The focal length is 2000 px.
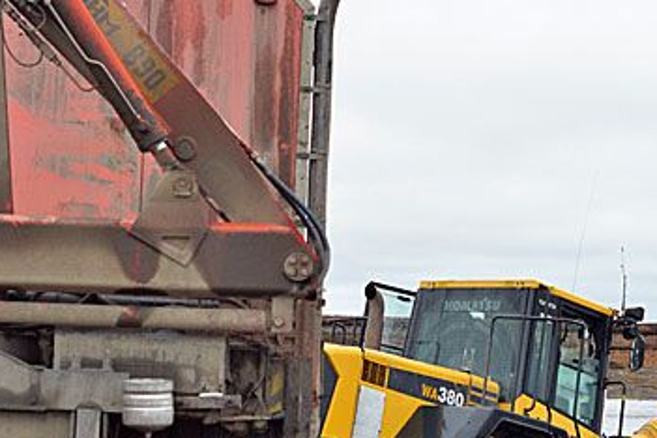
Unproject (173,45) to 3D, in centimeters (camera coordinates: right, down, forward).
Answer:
(-66, -73, 846)

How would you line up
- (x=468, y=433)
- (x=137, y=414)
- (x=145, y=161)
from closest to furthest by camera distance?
(x=137, y=414)
(x=145, y=161)
(x=468, y=433)

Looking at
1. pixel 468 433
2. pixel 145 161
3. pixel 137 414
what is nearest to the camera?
pixel 137 414

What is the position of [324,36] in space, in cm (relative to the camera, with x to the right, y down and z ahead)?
(-2, -76, 833)

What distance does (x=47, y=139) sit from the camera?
8.33 metres

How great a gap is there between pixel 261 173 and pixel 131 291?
2.30ft

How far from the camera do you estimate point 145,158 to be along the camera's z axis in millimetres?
8236

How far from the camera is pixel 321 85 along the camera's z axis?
27.3ft

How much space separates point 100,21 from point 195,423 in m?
1.43

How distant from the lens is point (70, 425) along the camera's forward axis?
20.9ft

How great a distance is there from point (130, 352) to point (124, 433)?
320 mm

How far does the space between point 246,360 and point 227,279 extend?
297 mm

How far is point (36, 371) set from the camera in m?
6.34

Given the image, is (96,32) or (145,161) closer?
(96,32)

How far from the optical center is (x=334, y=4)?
8.27m

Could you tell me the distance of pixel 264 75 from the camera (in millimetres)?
8397

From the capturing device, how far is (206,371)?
6.44 meters

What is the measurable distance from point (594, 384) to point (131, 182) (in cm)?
932

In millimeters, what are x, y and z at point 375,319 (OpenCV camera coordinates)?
(246, 527, 10519)

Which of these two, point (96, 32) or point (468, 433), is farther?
point (468, 433)

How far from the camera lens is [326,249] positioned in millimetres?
7074

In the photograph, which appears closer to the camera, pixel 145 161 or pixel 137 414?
pixel 137 414

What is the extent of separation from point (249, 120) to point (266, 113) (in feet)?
0.26
